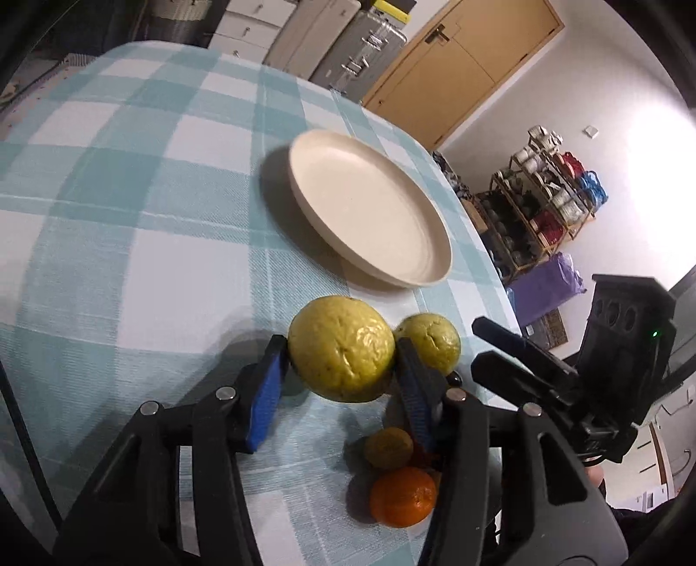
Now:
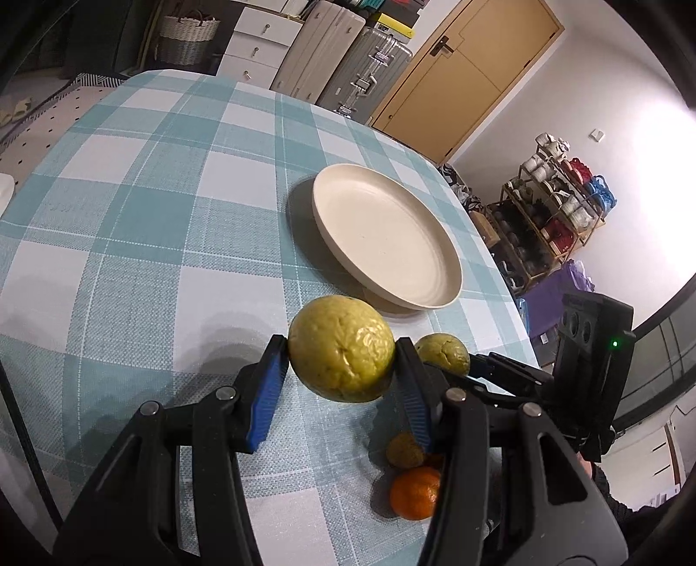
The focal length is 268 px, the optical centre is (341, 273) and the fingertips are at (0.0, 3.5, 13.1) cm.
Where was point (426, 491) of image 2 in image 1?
[410, 495]
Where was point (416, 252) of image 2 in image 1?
[402, 227]
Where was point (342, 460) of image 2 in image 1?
[313, 459]
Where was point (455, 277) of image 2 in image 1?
[443, 256]
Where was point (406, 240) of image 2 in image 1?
[392, 213]
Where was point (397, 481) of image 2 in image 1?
[377, 484]
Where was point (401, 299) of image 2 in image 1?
[385, 274]
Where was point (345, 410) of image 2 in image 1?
[326, 405]
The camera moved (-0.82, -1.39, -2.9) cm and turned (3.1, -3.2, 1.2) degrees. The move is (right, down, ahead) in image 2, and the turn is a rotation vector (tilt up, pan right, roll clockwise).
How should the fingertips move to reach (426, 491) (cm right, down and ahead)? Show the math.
In image 1: (410, 495)
Lens distortion: too large to triangulate
Depth by eye ≈ 13.8 cm
Right of the camera ≈ 6.1 cm
Down from the camera ≈ 15.8 cm
From the fingertips = (right, down, depth) - fingertips = (6.1, 15.8, 13.8) - (0.0, 3.5, 13.1) = (6.1, 12.3, 0.7) cm
Between the fingers? no
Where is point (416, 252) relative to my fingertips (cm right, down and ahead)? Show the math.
In image 1: (402, 227)
Lens distortion: too large to triangulate
Depth by eye ≈ 35.7 cm
Right of the camera ≈ 10.2 cm
Down from the camera ≈ -2.9 cm
From the fingertips = (right, down, depth) - fingertips = (10.2, -2.9, 35.7) - (0.0, 3.5, 13.1) = (10.2, -6.4, 22.6) cm
Between the fingers? no
